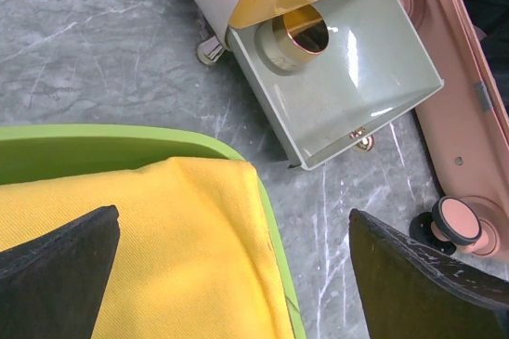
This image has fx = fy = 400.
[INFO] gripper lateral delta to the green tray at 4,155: 13.4 cm left
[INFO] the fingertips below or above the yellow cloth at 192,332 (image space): above
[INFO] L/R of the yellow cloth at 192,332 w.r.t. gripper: left
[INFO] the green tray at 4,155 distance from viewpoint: 22.7 cm
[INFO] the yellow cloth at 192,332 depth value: 23.5 cm
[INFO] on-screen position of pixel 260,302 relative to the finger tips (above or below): below
